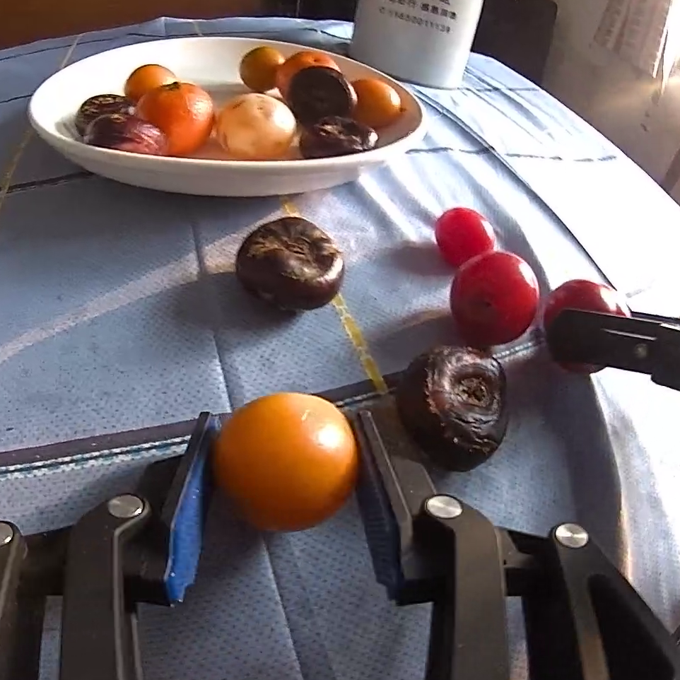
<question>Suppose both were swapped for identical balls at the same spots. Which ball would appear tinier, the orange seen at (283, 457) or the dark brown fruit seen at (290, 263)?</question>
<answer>the dark brown fruit</answer>
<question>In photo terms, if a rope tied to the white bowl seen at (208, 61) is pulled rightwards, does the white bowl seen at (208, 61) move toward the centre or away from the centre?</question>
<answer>toward the centre</answer>
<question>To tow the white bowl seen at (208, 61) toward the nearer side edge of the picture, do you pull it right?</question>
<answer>no</answer>
